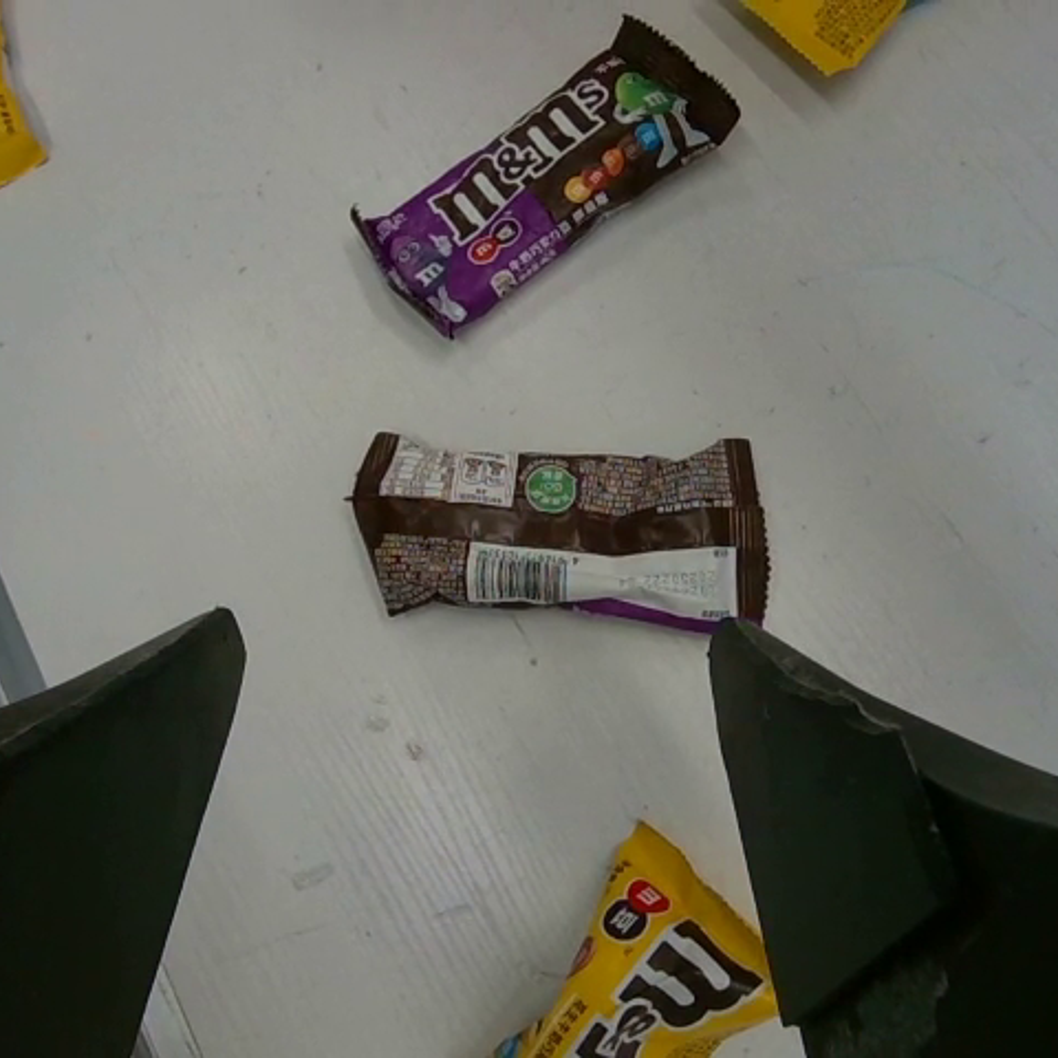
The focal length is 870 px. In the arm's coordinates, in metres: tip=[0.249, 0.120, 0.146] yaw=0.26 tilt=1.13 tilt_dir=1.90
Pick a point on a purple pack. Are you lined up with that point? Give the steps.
Purple pack: at (638, 111)
Spot straight below the gripper: (546, 691)
Error right in the image ≈ 0.034 m
Error up in the image ≈ 0.189 m
Image right, in the arm's axes = (cos(yaw), sin(yaw)) = (cos(0.26), sin(0.26)) = (0.966, 0.257)
Image up, in the arm's axes = (-sin(yaw), cos(yaw)) = (-0.257, 0.966)
Move = error right * image right + error up * image up = 0.034 * (0.966, 0.257) + 0.189 * (-0.257, 0.966) = (-0.016, 0.191) m
Goal = tip + move = (0.249, 0.120) + (-0.016, 0.191) = (0.233, 0.311) m
Distance to move = sqrt((-0.016)^2 + 0.191^2) = 0.192 m
Lined up (within 0.02 m)? 0.192 >= 0.02, so no
